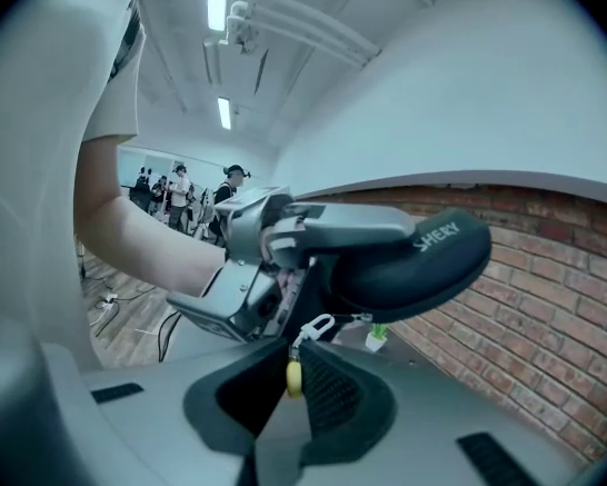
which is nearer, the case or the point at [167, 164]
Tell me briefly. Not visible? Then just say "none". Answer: That's the case.
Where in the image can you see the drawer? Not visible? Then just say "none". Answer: none
